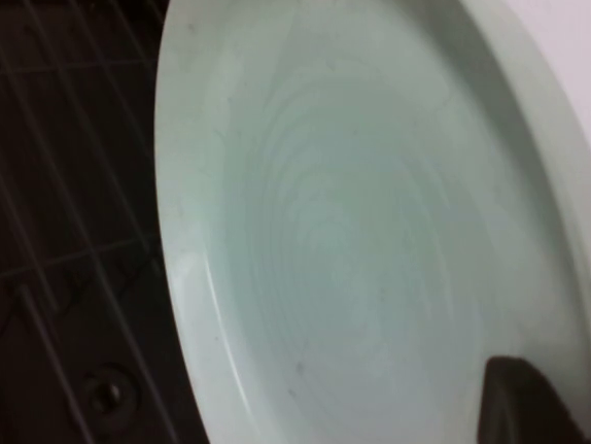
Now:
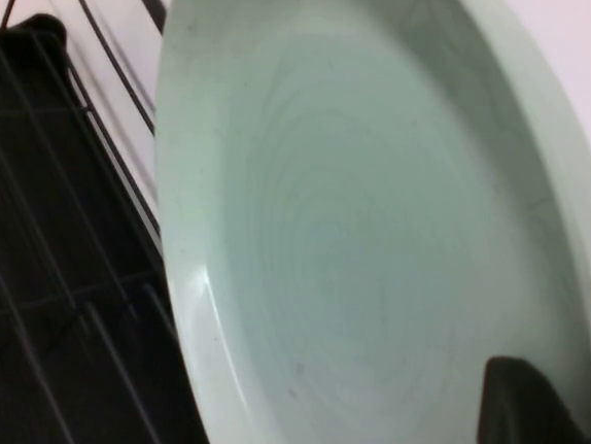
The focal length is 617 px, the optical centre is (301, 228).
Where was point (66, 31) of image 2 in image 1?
out of view
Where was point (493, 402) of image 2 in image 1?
on the gripper
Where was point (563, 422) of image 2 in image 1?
on the gripper
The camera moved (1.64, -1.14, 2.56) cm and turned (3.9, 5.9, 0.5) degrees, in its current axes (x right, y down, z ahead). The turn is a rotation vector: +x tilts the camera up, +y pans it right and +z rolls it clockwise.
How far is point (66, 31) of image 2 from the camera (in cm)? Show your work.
Match in image 1: out of view, so can't triangulate
Depth by eye ≈ 39.9 cm
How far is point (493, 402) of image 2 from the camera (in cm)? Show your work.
Match in image 1: it moves with the camera, so can't triangulate
Depth by eye ≈ 10.7 cm
